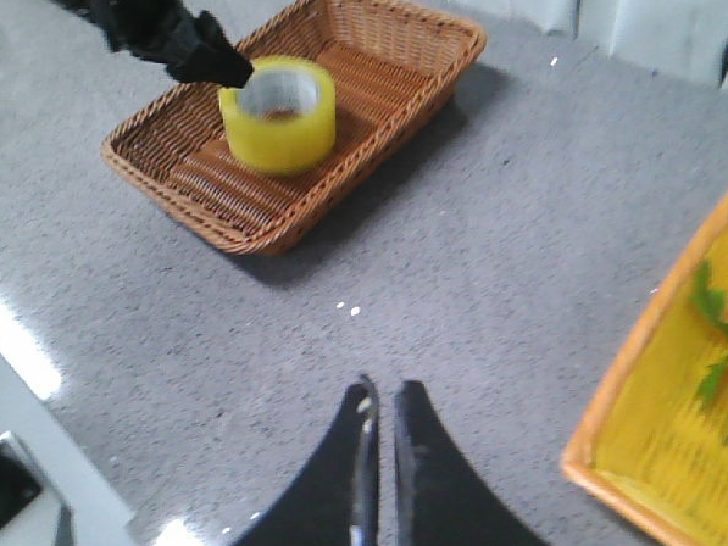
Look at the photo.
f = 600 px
Calculate the distance from the point at column 187, row 529 to the basket at pixel column 384, row 70. Tell me briefly.
Roughly 0.496 m in a straight line.
How far do you reckon the point at column 271, row 379 is from the point at column 309, row 391? Tell me briefly.
About 0.034 m, straight-line.
What is the distance between the point at column 127, row 361 and the point at column 466, row 115, measured point to point? Tell me briefly.
About 0.404 m apart.
Which is nearer to the camera, would you say: the basket at pixel column 384, row 70 or the point at column 223, row 495? Tell me briefly.
Looks like the point at column 223, row 495.
How far is the point at column 466, row 115 from me, looking through this camera? Tell me briefly.
Roughly 0.621 m.
Is the point at column 317, row 294 in front of the point at column 187, row 529, as seen from the camera? (Y/N)
N
Tell me how far into the scene the point at column 271, row 379 sits, measured from the camera. Tell me briefly.
The point at column 271, row 379 sits about 0.475 m away.
How far from the camera would you say the point at column 127, row 361 is? Tell me briefly.
Approximately 0.510 m.
